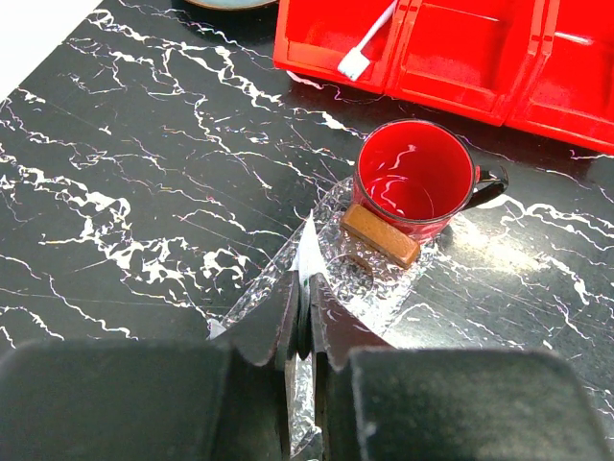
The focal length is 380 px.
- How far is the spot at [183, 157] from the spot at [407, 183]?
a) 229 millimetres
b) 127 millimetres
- a)
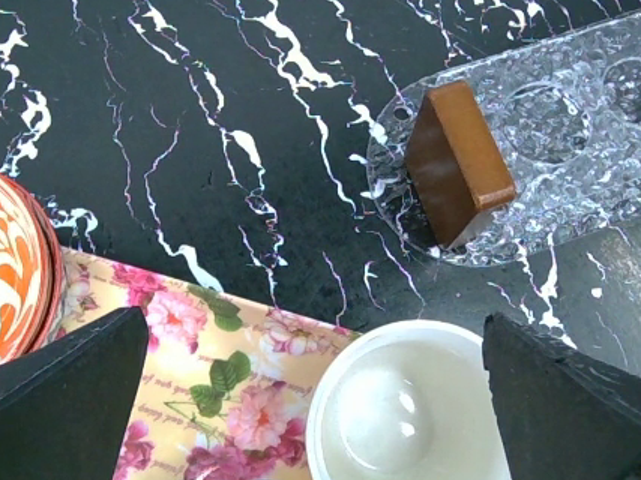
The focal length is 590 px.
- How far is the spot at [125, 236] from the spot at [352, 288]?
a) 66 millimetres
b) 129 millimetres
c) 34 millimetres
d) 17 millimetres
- b)
